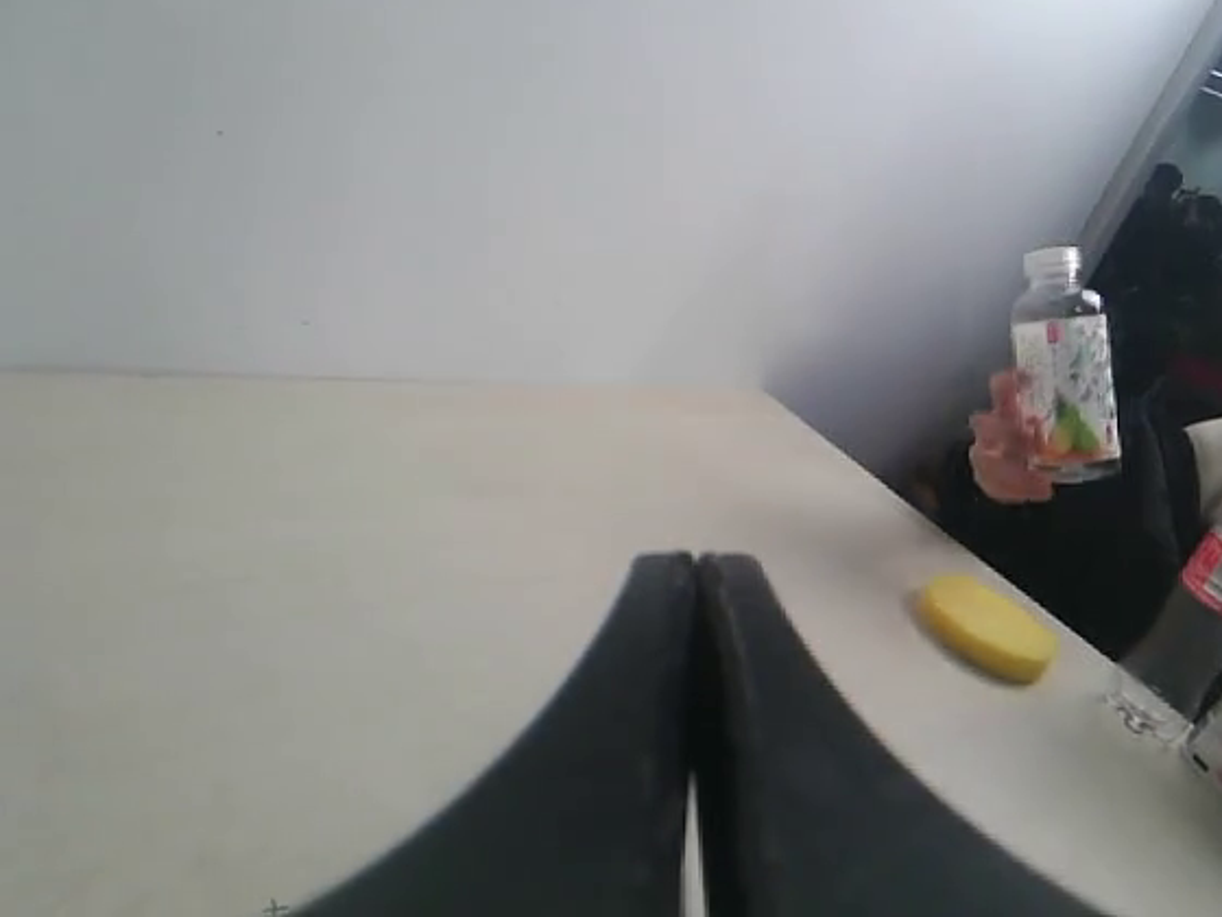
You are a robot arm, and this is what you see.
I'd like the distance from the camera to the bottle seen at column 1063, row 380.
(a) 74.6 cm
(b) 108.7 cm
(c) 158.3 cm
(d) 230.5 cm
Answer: (a) 74.6 cm
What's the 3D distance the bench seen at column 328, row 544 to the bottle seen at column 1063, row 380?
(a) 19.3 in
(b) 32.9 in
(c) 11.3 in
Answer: (a) 19.3 in
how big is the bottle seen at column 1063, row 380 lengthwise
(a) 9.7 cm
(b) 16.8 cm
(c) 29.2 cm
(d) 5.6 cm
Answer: (b) 16.8 cm
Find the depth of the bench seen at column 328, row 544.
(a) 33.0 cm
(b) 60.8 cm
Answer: (b) 60.8 cm
